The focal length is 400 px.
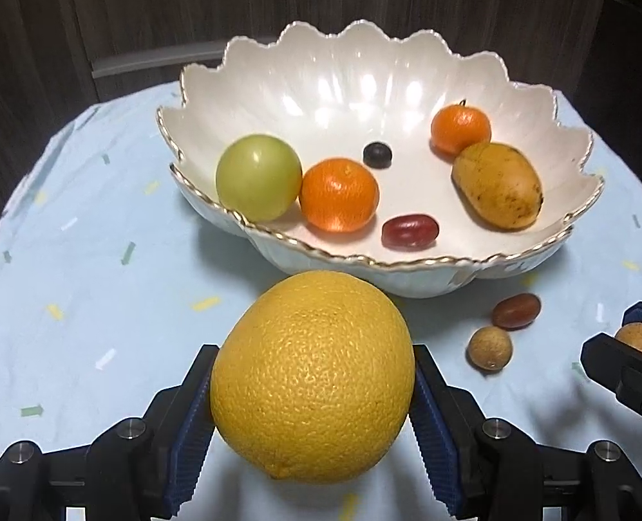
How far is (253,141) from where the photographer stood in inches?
7.82

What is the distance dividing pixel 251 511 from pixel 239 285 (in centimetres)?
11.8

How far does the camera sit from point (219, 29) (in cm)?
57.6

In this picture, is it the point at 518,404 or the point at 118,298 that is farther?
the point at 118,298

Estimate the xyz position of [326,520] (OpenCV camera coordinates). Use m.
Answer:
(0.003, 0.107, 0.138)

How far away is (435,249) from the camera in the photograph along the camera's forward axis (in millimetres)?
226

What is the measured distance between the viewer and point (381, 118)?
1.045 ft

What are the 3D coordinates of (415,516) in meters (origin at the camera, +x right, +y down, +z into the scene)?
(0.040, 0.108, 0.139)

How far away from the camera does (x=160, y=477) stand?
2.48 inches

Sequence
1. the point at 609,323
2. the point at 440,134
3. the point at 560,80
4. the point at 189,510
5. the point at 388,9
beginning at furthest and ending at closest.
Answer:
the point at 560,80, the point at 388,9, the point at 440,134, the point at 609,323, the point at 189,510

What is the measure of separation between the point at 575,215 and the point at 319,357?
166mm

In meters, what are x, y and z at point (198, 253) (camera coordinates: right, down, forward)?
(-0.072, -0.004, 0.225)

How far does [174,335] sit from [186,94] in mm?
157

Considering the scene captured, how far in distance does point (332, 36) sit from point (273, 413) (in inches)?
13.04

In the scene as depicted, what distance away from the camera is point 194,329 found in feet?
0.635

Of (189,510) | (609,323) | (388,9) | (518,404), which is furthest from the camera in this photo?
(388,9)

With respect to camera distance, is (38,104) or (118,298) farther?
(38,104)

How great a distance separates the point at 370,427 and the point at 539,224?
0.617ft

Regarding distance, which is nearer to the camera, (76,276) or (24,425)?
(24,425)

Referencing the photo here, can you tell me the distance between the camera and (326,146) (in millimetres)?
294

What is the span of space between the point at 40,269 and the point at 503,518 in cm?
26.2

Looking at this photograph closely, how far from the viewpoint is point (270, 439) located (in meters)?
0.079

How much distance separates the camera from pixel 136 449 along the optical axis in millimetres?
67
